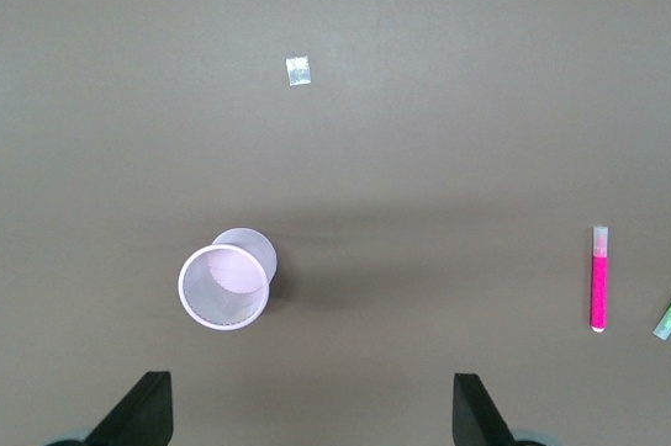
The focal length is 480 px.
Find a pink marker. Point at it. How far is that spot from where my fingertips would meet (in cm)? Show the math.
Where the fingertips would meet: at (314, 384), depth: about 16.4 cm
Pink marker: at (600, 232), depth: about 56.9 cm
Forward = object depth - fingertip depth = 56.9 - 16.4 = 40.5 cm
Right of the fingertips: about 31.6 cm
Down from the fingertips: about -2.8 cm
Total distance = sqrt(forward^2 + right^2 + down^2) = sqrt(40.5^2 + 31.6^2 + (-2.8)^2) = 51.4 cm
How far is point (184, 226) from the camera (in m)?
0.564
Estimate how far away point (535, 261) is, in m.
0.576
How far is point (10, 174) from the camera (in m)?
0.551
